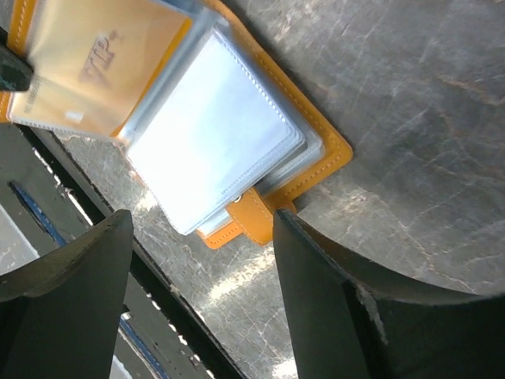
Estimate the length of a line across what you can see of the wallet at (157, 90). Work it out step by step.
Physical span ≈ 13.9 cm
Opposite edges: (14, 3), (313, 185)
Span in pixels = √((313 - 14)² + (185 - 3)²) = 350 px
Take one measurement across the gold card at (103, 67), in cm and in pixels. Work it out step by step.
Physical span ≈ 5.4 cm
Opposite edges: (27, 38), (148, 84)
Span in pixels = √((148 - 27)² + (84 - 38)²) = 129 px
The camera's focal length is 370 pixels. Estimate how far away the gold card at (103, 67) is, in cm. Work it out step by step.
Distance from the camera = focal length × physical span / span in pixels = 370 × 5.4 / 129 = 15.5 cm
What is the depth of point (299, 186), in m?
0.167
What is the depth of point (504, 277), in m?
0.137
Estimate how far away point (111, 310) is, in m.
0.115
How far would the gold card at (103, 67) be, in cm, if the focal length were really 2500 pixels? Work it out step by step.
Distance from the camera = focal length × physical span / span in pixels = 2500 × 5.4 / 129 = 104.7 cm
